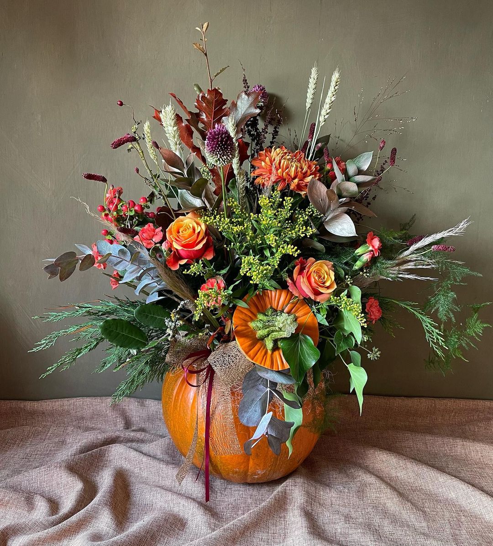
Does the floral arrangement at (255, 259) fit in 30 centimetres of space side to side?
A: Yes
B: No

B: No

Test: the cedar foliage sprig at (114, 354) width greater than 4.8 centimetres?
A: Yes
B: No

A: Yes

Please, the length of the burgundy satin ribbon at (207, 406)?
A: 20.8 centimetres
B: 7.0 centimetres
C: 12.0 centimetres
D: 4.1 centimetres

A: 20.8 centimetres

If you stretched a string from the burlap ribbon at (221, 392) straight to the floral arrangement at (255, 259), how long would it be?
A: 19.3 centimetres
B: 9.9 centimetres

A: 19.3 centimetres

